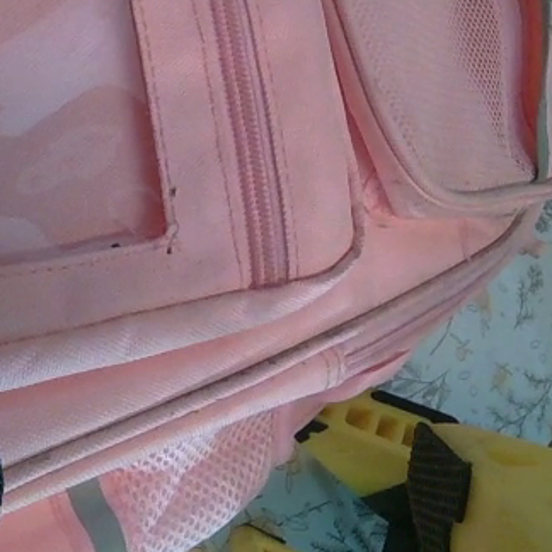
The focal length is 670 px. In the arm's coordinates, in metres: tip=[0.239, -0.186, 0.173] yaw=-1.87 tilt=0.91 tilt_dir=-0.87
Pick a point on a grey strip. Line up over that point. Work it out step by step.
Grey strip: at (94, 511)
Going straight down, the gripper lands at: (56, 441)
Error right in the image ≈ 0.025 m
Error up in the image ≈ -0.020 m
Image right, in the arm's axes = (cos(yaw), sin(yaw)) = (cos(-1.87), sin(-1.87)) = (-0.295, -0.956)
Image up, in the arm's axes = (-sin(yaw), cos(yaw)) = (0.956, -0.295)
Move = error right × image right + error up × image up = 0.025 × (-0.295, -0.956) + (-0.020) × (0.956, -0.295) = (-0.026, -0.018) m
Target = tip + move = (0.239, -0.186) + (-0.026, -0.018) = (0.213, -0.204) m
Distance to move = √((-0.026)² + (-0.018)²) = 0.032 m
Lined up before the move (within 0.02 m)? 0.032 ≥ 0.02, so no
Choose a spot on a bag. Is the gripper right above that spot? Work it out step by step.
Bag: at (97, 132)
Going straight down, the gripper lands at: (56, 441)
Error right in the image ≈ 0.003 m
Error up in the image ≈ 0.066 m
Image right, in the arm's axes = (cos(yaw), sin(yaw)) = (cos(-1.87), sin(-1.87)) = (-0.295, -0.956)
Image up, in the arm's axes = (-sin(yaw), cos(yaw)) = (0.956, -0.295)
Move = error right × image right + error up × image up = 0.003 × (-0.295, -0.956) + 0.066 × (0.956, -0.295) = (0.062, -0.022) m
Target = tip + move = (0.239, -0.186) + (0.062, -0.022) = (0.301, -0.208) m
Distance to move = √(0.062² + (-0.022)²) = 0.066 m
Lined up (within 0.02 m)? 0.066 ≥ 0.02, so no
